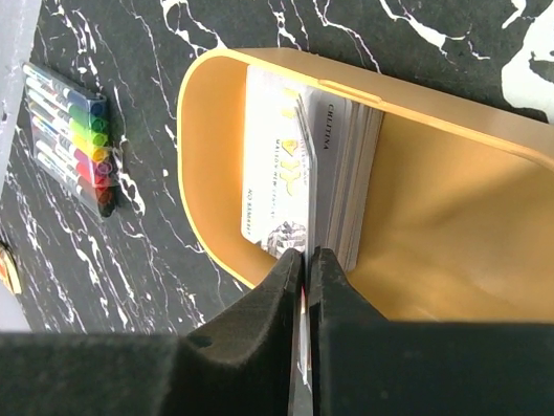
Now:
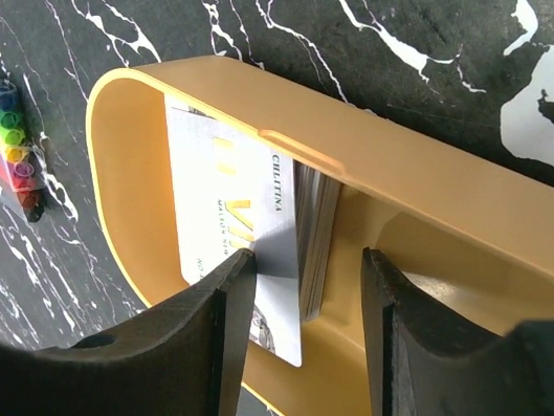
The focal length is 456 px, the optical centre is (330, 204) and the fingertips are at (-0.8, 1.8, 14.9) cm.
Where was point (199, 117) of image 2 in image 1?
[273, 80]
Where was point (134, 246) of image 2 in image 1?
[206, 209]
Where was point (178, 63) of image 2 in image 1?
[253, 50]
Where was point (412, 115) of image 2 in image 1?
[434, 83]
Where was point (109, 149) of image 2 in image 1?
[195, 120]
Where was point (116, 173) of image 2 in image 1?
[198, 142]
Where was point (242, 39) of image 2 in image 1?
[302, 37]
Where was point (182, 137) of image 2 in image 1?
[258, 97]
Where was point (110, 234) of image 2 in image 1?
[187, 198]
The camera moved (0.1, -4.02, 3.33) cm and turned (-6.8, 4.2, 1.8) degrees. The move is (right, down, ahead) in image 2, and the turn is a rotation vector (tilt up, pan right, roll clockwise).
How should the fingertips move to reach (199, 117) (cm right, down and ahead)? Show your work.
In image 1: (273, 80)
Lens distortion: small
With the camera's turn undone = (273, 80) rotated by (6.8, -4.2, -1.8) degrees = (231, 20)
Parallax in y = 20 - 117 = -97 px
Pixels from centre = 20 - 204 = -184 px
Depth = (focal length * move down - pixels from centre * move ahead) / parallax = (456 * (-4.02) - (-184) * 3.33) / (-97) = (-1833.12 - (-612.72)) / (-97) = -1220.4 / (-97) = 12.6 cm
Right of the camera = (x - centre x) * depth / focal length = (199 - 330) * 12.6 / 456 = -3.6 cm
Down from the camera = (y - centre y) * depth / focal length = (117 - 204) * 12.6 / 456 = -2.4 cm
From the fingertips = (right, down, depth) - fingertips = (-3.6, -2.4, 12.6) - (-0.8, 1.8, 14.9) = (-2.8, -4.2, -2.3) cm
Between the fingers? no
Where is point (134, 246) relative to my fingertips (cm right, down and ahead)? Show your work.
In image 1: (206, 209)
Lens distortion: small
With the camera's turn undone = (206, 209) rotated by (6.8, -4.2, -1.8) degrees = (168, 159)
Parallax in y = 159 - 246 = -87 px
Pixels from centre = 159 - 204 = -45 px
Depth = (focal length * move down - pixels from centre * move ahead) / parallax = (456 * (-4.02) - (-45) * 3.33) / (-87) = (-1833.12 - (-149.85)) / (-87) = -1683.27 / (-87) = 19.3 cm
Right of the camera = (x - centre x) * depth / focal length = (134 - 330) * 19.3 / 456 = -8.3 cm
Down from the camera = (y - centre y) * depth / focal length = (246 - 204) * 19.3 / 456 = 1.8 cm
From the fingertips = (right, down, depth) - fingertips = (-8.3, 1.8, 19.3) - (-0.8, 1.8, 14.9) = (-7.5, 0.0, 4.4) cm
Between the fingers? no
